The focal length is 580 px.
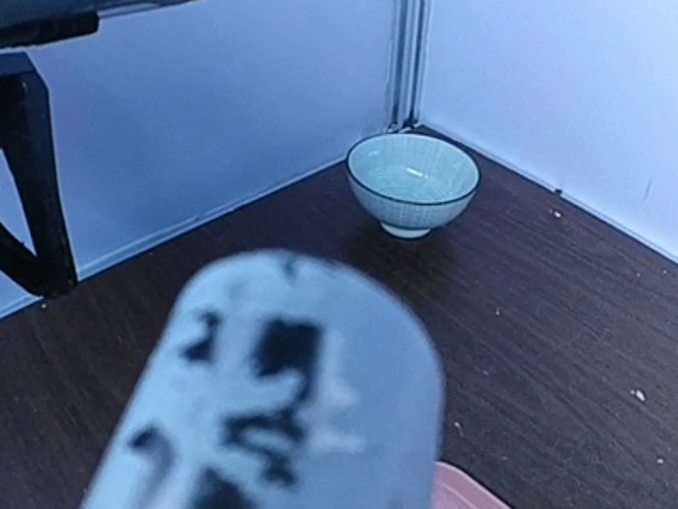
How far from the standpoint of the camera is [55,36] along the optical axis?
121 millimetres

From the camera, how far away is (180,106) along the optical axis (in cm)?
48.4

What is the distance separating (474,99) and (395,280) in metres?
0.283

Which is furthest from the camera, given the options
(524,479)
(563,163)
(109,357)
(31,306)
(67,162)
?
(563,163)

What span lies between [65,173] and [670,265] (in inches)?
21.39

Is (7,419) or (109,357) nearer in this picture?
(7,419)

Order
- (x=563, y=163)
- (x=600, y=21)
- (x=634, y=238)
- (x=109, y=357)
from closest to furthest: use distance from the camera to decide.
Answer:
(x=109, y=357) < (x=600, y=21) < (x=634, y=238) < (x=563, y=163)

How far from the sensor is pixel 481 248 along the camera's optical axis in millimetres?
490

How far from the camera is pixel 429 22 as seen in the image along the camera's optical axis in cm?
62.1

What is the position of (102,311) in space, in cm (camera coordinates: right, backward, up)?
(-17.6, -40.7, -4.5)

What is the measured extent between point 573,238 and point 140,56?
0.415m

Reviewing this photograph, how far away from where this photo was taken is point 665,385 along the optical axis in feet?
1.239

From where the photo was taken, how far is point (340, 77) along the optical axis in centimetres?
60.5

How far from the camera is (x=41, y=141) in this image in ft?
0.572

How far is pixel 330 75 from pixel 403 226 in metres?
0.219

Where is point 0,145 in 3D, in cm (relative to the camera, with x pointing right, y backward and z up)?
(-11.4, -17.0, 3.6)

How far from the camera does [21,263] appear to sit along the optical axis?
0.605 feet

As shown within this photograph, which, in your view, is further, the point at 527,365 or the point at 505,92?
the point at 505,92

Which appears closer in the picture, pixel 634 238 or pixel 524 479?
pixel 524 479

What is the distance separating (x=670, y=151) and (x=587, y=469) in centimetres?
31.6

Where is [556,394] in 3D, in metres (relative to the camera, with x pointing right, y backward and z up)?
(0.151, -0.373, -0.097)

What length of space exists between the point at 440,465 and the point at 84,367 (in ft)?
0.794

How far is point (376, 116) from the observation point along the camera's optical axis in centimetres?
67.7
